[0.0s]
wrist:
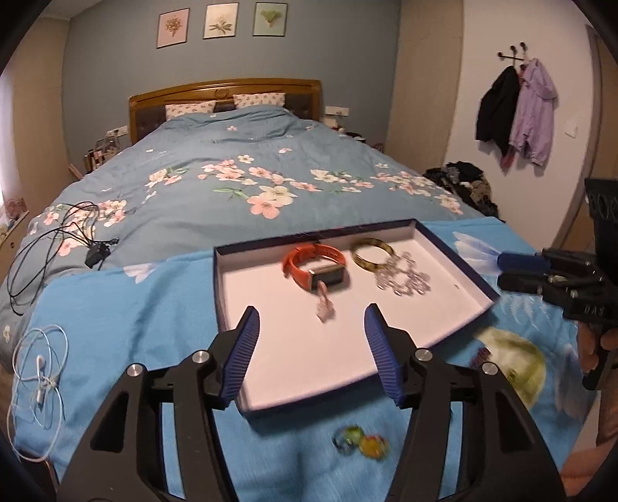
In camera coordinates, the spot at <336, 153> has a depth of 43 inches.
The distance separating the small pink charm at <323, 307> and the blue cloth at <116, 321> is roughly 9 inches.
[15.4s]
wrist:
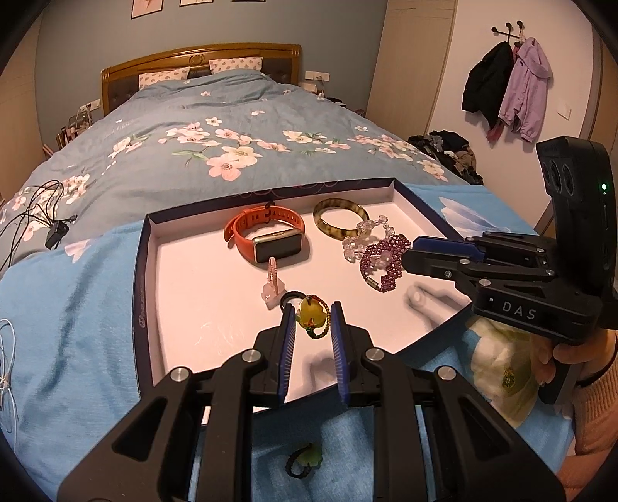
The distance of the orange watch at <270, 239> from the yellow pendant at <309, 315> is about 3 inches.
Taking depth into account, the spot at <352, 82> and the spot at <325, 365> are 105 inches apart.
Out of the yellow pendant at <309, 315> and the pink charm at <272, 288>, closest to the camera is the yellow pendant.
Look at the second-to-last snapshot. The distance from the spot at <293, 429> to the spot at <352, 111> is 103 inches.
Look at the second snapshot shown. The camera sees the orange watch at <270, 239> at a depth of 7 inches.
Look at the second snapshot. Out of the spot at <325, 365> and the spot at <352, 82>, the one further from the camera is the spot at <352, 82>.
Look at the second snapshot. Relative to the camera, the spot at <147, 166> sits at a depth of 15 inches.
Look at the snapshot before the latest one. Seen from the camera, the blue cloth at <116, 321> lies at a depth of 7 inches.
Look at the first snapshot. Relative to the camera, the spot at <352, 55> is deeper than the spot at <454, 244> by 55 inches.
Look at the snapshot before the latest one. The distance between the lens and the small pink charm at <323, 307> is 9 inches.
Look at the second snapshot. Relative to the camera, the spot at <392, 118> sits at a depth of 78 inches.
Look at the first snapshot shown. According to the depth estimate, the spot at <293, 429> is 5 inches from the camera.
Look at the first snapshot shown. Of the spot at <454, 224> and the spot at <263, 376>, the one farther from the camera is the spot at <454, 224>.
